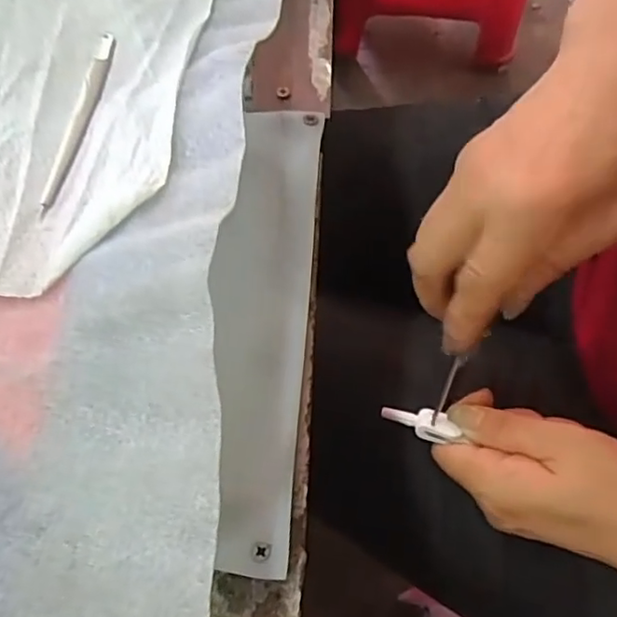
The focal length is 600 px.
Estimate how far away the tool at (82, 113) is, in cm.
28.4
